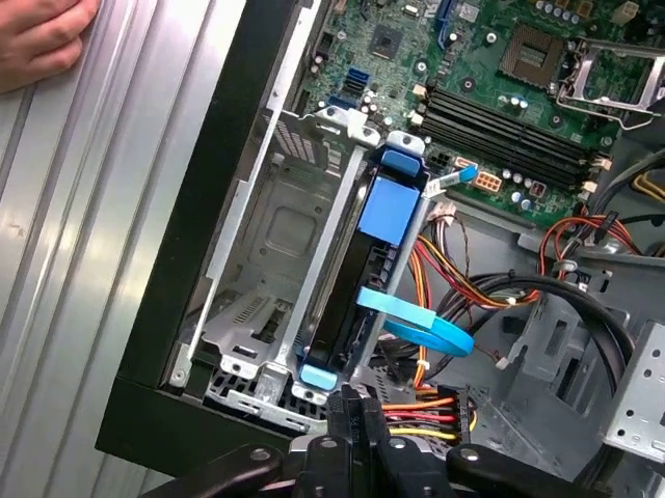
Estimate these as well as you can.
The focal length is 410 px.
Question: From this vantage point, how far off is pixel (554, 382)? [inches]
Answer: Somewhere near 13.5 in.

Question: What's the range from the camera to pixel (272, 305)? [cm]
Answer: Roughly 30.8 cm from the viewpoint.

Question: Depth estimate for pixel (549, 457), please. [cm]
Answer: About 26.4 cm from the camera.

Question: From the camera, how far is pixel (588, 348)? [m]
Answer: It's about 0.335 m away.

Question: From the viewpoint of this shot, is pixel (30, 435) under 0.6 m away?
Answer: Yes.

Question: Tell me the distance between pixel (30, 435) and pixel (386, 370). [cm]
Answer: I get 32.3 cm.

